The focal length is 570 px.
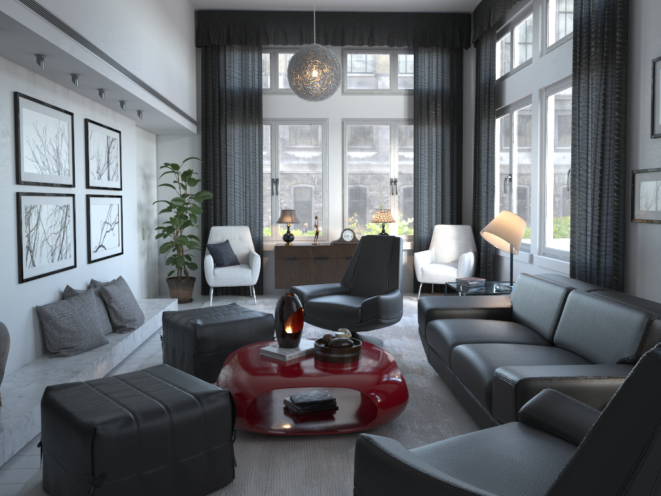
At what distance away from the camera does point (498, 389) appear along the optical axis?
2.32 metres

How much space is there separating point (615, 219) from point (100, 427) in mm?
3258

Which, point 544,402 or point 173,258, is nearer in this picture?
point 544,402

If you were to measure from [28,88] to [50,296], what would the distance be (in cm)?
130

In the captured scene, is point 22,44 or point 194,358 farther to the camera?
point 194,358

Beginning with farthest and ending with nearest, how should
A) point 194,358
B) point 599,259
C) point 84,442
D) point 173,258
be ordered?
1. point 173,258
2. point 599,259
3. point 194,358
4. point 84,442

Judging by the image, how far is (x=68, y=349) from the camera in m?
3.52

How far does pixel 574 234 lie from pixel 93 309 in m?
3.43

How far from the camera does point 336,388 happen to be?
330cm

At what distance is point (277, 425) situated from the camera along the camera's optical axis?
276cm

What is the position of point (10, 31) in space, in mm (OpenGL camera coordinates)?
(-1486, 895, -2653)

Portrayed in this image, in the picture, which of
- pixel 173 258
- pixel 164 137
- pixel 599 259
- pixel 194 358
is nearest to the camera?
pixel 194 358

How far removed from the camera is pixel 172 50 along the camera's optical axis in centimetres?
543

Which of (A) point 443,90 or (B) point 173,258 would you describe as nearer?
(B) point 173,258

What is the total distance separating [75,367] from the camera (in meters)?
3.27

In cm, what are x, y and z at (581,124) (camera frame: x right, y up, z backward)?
(178, 71, -405)

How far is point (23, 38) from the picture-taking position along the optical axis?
2.76 m

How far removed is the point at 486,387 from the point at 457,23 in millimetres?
5250

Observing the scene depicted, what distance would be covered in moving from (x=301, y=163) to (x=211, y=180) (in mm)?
1080

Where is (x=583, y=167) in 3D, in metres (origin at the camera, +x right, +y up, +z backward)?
(1.79, 0.41, -4.04)

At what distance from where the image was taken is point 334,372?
105 inches

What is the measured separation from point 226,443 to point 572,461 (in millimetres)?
1391

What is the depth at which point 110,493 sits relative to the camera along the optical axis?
1.88 metres
